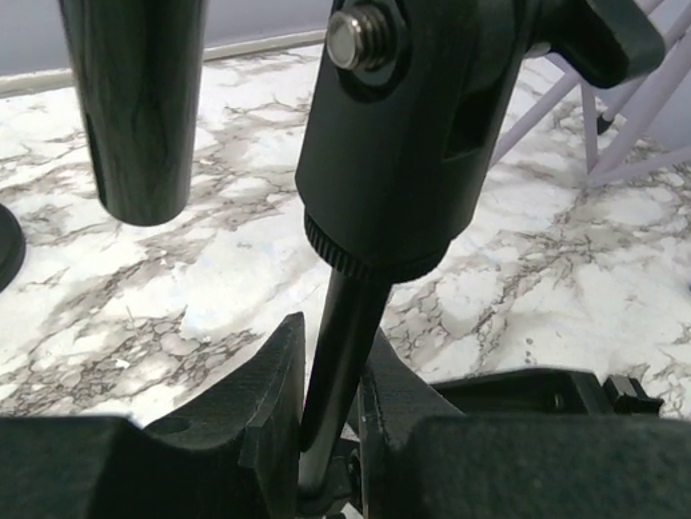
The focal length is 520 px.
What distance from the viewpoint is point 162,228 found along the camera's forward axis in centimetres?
41.3

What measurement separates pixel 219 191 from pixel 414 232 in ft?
1.302

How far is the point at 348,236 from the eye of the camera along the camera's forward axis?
77 millimetres

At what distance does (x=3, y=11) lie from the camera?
0.465 m

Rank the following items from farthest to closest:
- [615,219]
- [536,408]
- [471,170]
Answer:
[615,219] > [536,408] > [471,170]

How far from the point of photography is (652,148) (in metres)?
0.623

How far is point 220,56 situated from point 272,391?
22.33 inches

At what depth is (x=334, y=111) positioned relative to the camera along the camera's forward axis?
70 millimetres

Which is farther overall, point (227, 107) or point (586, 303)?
point (227, 107)

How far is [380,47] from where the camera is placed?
0.061m

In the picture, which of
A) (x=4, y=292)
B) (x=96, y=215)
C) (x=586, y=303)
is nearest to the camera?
(x=4, y=292)

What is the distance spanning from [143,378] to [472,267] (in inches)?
10.69

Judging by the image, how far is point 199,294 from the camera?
1.253 feet

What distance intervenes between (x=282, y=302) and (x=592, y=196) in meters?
0.354

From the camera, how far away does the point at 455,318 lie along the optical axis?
409 mm

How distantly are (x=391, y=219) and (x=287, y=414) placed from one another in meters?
0.044

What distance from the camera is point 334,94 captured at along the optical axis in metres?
0.070

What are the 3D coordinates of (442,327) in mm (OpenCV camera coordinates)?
(74, 52, 401)

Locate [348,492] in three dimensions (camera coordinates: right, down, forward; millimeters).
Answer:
(1, 74, 166)

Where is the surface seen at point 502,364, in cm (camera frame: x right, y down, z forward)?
(11.8, 7.9, 38.9)

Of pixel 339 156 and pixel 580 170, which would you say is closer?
pixel 339 156

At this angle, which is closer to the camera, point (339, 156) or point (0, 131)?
point (339, 156)
